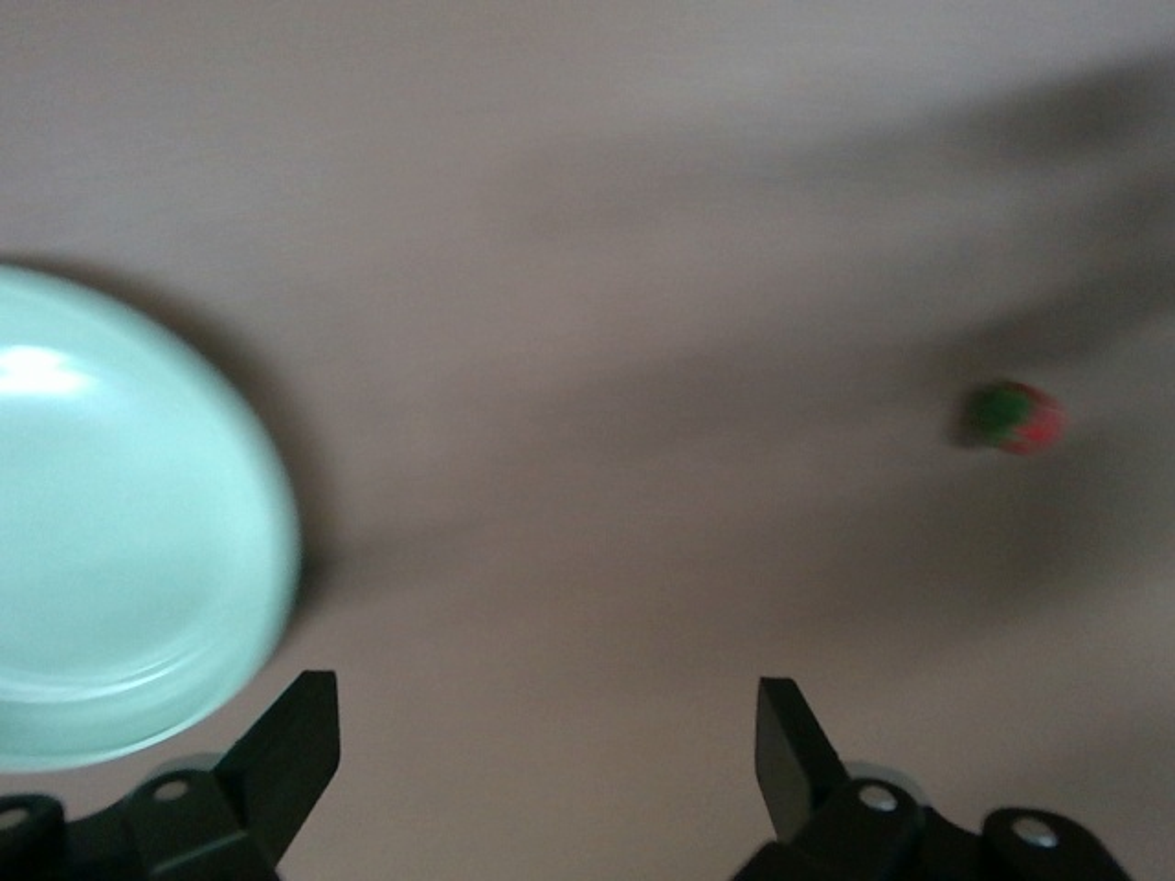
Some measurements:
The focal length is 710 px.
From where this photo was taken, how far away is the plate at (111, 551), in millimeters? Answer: 283 mm
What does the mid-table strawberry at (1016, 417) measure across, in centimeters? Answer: 3.1 cm
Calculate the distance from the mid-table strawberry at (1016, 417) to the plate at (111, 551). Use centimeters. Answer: 38.9 cm
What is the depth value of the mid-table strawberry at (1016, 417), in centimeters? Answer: 31.8 cm
